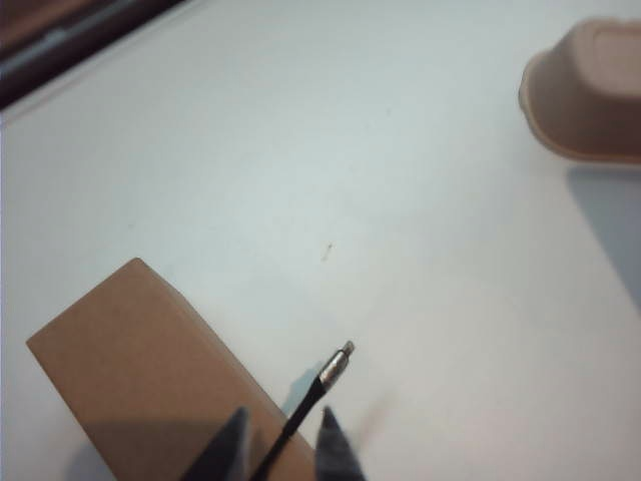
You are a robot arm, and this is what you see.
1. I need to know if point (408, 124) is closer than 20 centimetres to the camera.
No.
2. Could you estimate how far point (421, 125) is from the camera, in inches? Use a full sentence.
In this image, the depth of point (421, 125) is roughly 14.1 inches.
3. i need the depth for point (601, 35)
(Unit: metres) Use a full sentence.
In this image, the depth of point (601, 35) is roughly 0.329 metres.
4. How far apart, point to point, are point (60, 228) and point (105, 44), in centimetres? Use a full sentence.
The distance from point (60, 228) to point (105, 44) is 17.9 centimetres.
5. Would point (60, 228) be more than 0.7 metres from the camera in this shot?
No.
